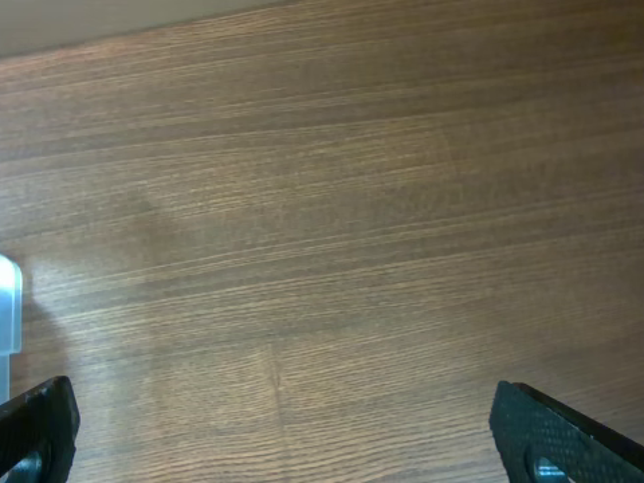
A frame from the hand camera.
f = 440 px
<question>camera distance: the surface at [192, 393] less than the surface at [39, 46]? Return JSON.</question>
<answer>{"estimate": true}</answer>
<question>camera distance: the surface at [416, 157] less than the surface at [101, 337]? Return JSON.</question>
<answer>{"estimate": false}</answer>
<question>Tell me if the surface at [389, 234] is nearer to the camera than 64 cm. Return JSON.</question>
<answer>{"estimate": true}</answer>
